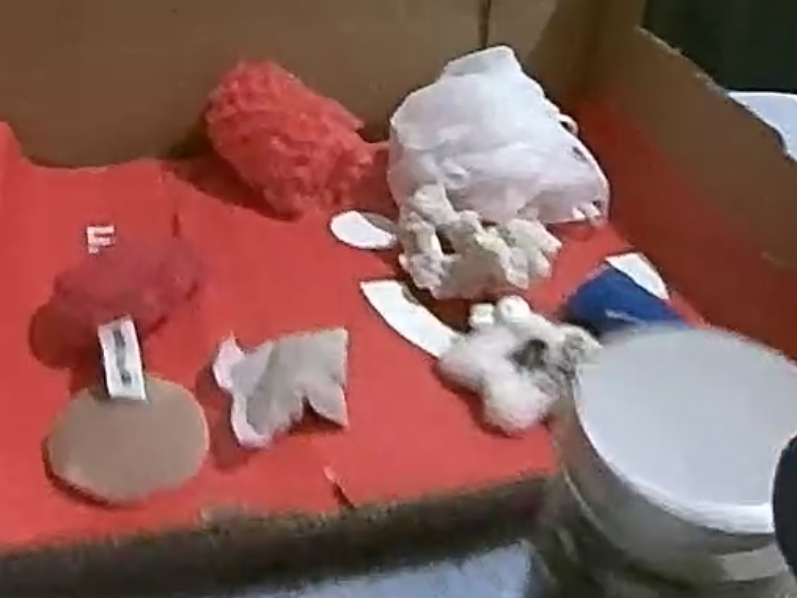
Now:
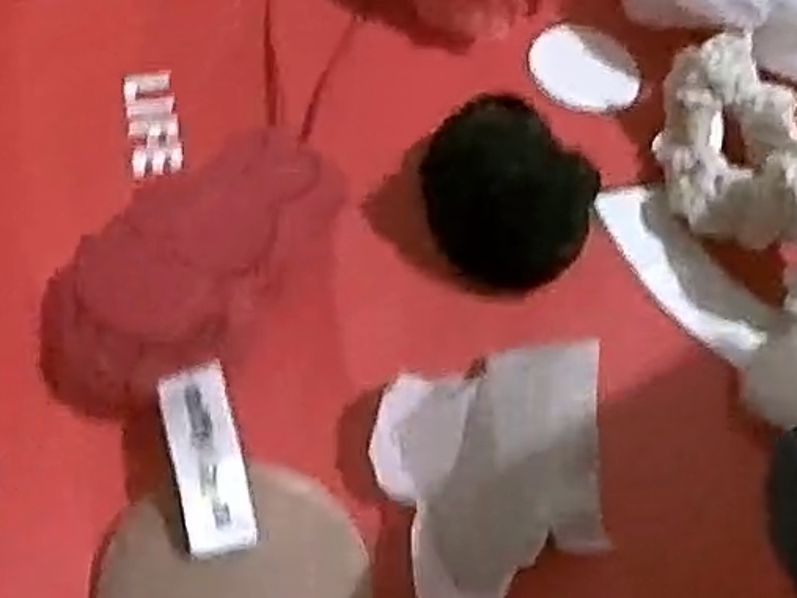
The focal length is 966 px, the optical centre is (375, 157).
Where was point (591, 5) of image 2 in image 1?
[373, 199]
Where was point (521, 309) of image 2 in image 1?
[310, 330]
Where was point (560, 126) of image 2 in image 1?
[345, 254]
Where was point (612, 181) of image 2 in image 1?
[372, 276]
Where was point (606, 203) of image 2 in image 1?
[367, 286]
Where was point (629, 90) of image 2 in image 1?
[389, 238]
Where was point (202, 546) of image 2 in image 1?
[114, 391]
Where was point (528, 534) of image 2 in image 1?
[296, 403]
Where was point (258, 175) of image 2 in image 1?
[162, 243]
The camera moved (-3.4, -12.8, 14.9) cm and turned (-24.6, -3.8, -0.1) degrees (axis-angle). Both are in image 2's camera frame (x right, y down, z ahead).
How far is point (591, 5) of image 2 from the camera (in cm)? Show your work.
Same point in image 1: (373, 199)
Lens distortion: small
With the camera's turn undone = (373, 199) rotated by (24.6, 3.8, 0.1) degrees = (441, -236)
Disparity in y = -236 - 5 = -241 px
Pixels from centre = -236 - 157 = -393 px
Depth = (focal length * move down - pixels from centre * move ahead) / disparity = (966 * (-12.8) - (-393) * 14.9) / (-241) = (-12364.8 - (-5855.7)) / (-241) = -6509.1 / (-241) = 27.0 cm
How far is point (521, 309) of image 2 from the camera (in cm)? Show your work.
Same point in image 1: (310, 330)
Lens distortion: small
With the camera's turn undone = (310, 330) rotated by (24.6, 3.8, 0.1) degrees = (375, -92)
Disparity in y = -92 - 309 = -401 px
Pixels from centre = -92 - 157 = -249 px
Depth = (focal length * move down - pixels from centre * move ahead) / disparity = (966 * (-12.8) - (-249) * 14.9) / (-401) = (-12364.8 - (-3710.1)) / (-401) = -8654.7 / (-401) = 21.6 cm
